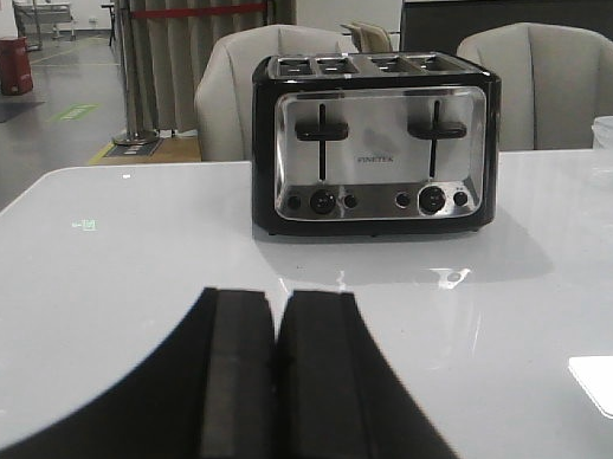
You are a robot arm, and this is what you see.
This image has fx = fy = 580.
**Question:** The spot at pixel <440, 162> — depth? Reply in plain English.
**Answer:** Maybe 61.7cm.

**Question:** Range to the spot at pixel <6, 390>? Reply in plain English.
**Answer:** The depth is 41.1cm.

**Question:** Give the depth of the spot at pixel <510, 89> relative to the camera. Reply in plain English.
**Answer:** Its depth is about 145.3cm.

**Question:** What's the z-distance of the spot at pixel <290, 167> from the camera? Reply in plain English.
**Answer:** About 60.7cm.

